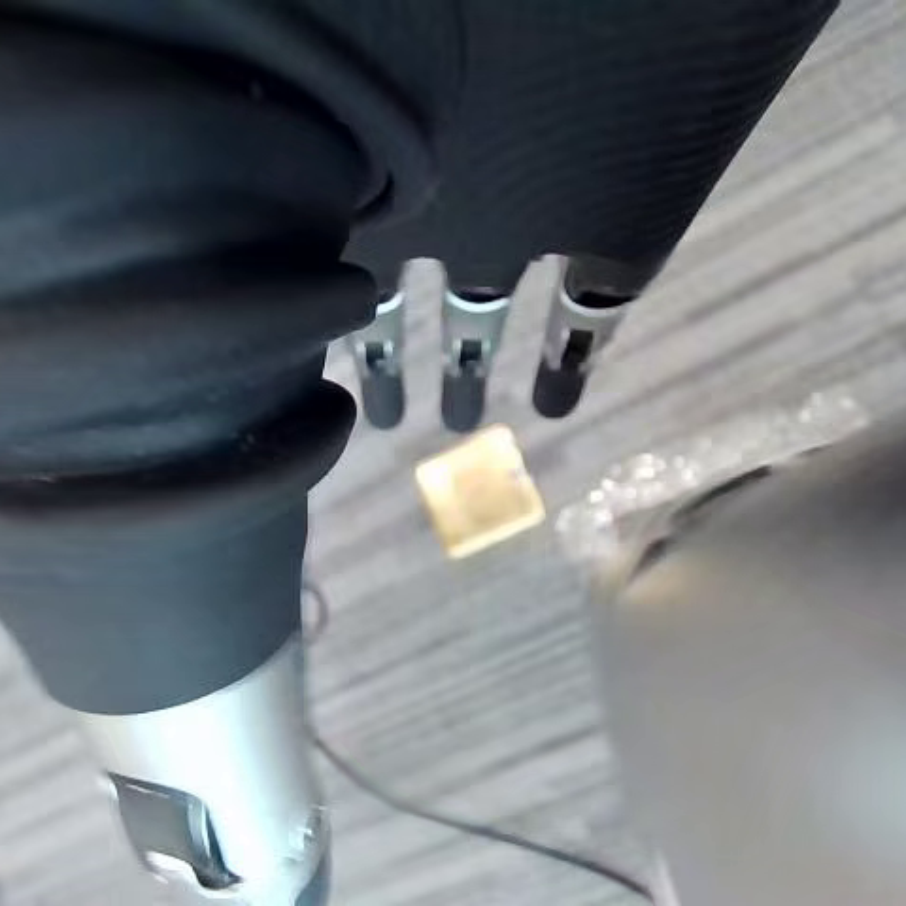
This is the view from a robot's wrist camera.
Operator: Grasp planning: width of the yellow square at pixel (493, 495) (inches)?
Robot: 4.5 inches, roughly.
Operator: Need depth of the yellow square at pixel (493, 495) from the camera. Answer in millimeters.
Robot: Roughly 611 millimeters from the viewpoint.
